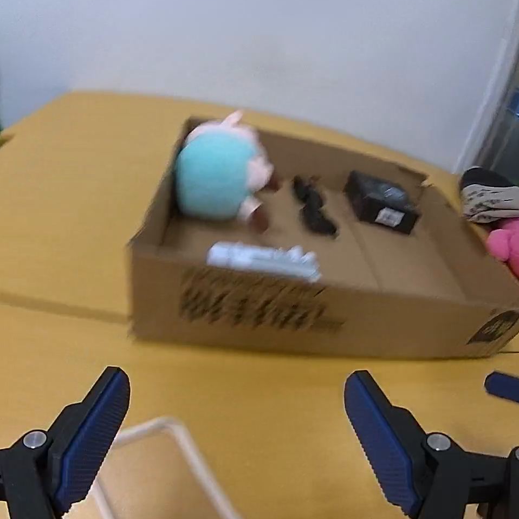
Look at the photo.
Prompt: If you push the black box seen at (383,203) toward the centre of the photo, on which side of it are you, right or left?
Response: right

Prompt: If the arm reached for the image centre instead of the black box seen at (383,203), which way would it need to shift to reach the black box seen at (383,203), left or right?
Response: right

